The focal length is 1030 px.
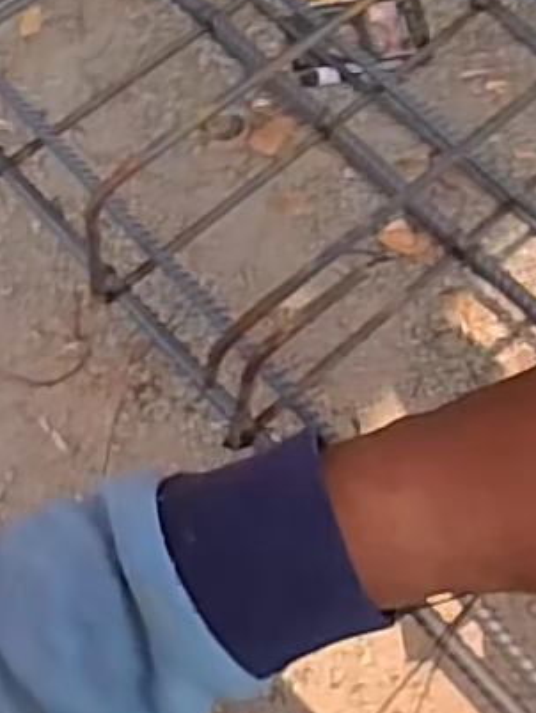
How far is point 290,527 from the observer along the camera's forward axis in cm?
24.7

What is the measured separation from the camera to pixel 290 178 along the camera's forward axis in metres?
0.833

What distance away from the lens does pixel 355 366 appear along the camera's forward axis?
0.760m

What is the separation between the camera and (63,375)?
76.6 cm

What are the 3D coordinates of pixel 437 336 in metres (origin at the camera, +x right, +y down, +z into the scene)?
(0.124, -0.017, 0.778)

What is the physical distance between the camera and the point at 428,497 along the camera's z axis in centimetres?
24.8

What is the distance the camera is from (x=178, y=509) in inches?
10.04

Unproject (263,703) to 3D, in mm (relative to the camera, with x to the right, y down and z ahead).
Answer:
(-5, 221, 682)

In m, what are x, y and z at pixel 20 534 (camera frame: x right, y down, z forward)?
(-0.065, 0.046, 0.267)

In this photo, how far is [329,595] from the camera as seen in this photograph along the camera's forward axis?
9.74 inches

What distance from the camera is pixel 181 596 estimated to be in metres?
0.247

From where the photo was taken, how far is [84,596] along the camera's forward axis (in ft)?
0.816
